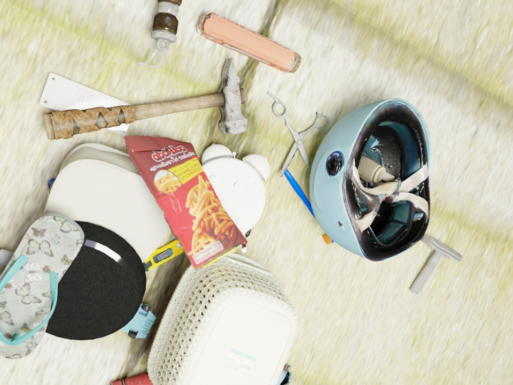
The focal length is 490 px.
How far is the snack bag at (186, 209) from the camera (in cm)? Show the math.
Opposite edges: (137, 135), (210, 262)
Real span across the view ≈ 21.3 cm
Span in pixels = √((210 - 137)² + (262 - 135)²) = 146 px
Distance from the camera = focal length · real span / span in pixels = 490 · 21.3 / 146 = 71.5 cm
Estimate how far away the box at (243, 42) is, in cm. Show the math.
Opposite edges: (198, 21), (299, 65)
Real span across the view ≈ 18.0 cm
Span in pixels = √((299 - 198)² + (65 - 21)²) = 110 px
Distance from the camera = focal length · real span / span in pixels = 490 · 18.0 / 110 = 80.2 cm
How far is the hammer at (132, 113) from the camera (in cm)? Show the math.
Opposite edges: (47, 136), (239, 81)
Real span across the view ≈ 31.1 cm
Span in pixels = √((239 - 47)² + (136 - 81)²) = 200 px
Distance from the camera = focal length · real span / span in pixels = 490 · 31.1 / 200 = 76.2 cm
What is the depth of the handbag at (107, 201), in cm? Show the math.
Opposite edges: (55, 178), (172, 236)
Real span across the view ≈ 20.3 cm
Span in pixels = √((172 - 55)² + (236 - 178)²) = 131 px
Distance from the camera = focal length · real span / span in pixels = 490 · 20.3 / 131 = 75.9 cm
